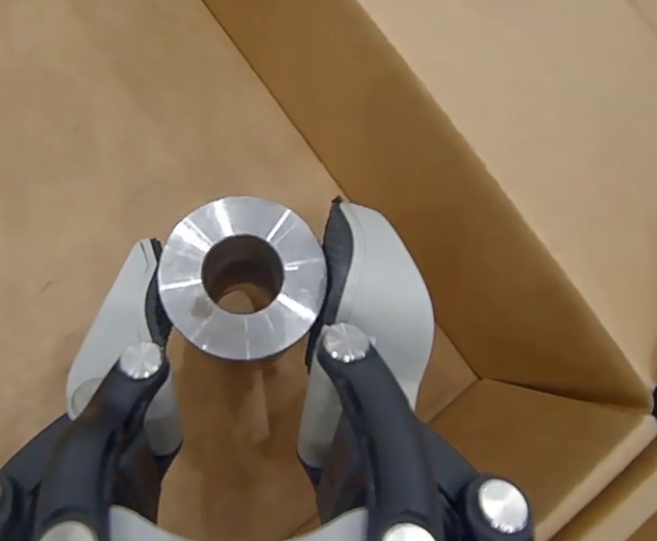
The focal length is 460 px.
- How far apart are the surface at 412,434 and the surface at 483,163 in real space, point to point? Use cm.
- I get 6.7 centimeters.
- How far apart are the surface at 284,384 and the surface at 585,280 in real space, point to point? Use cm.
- I get 9.7 centimeters.
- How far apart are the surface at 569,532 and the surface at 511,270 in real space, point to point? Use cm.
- I get 6.1 centimeters.
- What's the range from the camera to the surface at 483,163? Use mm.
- I'd say 114 millimeters.
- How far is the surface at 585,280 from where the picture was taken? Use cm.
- The surface at 585,280 sits about 11.6 centimeters away.
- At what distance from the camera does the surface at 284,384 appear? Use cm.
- Roughly 16.2 centimeters from the viewpoint.
